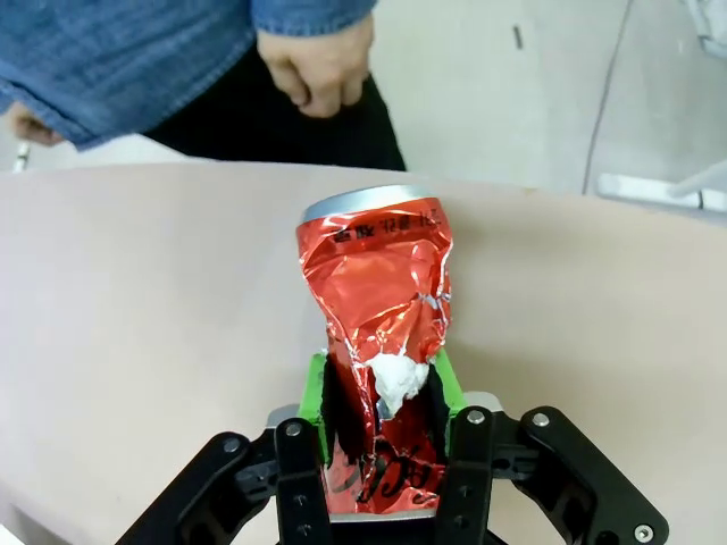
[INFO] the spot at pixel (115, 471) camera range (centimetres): 20.5
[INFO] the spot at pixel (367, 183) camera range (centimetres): 18.0
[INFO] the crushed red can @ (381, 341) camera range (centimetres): 12.4
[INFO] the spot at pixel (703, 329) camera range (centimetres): 14.4
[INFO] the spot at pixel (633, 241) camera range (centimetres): 15.4
